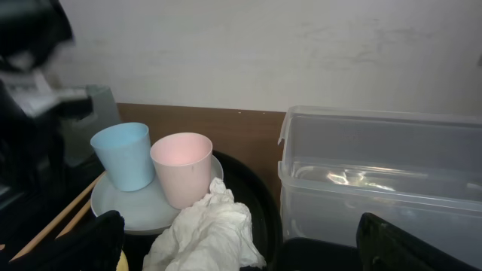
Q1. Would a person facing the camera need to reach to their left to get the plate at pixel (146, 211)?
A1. No

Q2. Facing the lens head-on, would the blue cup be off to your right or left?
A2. Right

